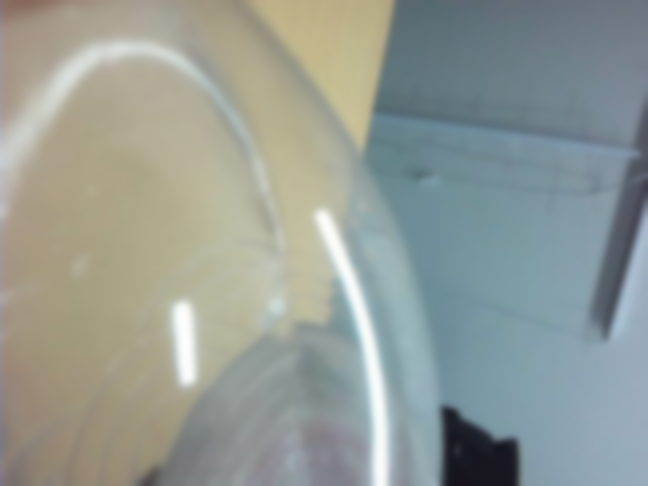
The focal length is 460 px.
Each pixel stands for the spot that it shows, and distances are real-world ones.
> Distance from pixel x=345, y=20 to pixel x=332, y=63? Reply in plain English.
The distance is about 0.05m.
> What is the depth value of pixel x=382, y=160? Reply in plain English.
1.80m or so.
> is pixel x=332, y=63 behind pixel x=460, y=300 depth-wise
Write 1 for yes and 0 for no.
0
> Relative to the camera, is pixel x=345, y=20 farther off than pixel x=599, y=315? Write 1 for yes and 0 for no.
0
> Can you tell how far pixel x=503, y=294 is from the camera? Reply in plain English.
Estimated at 1.67m.
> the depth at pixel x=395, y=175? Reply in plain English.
It's 1.79m away.
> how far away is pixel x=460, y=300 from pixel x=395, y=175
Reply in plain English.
Best guess: 0.53m.
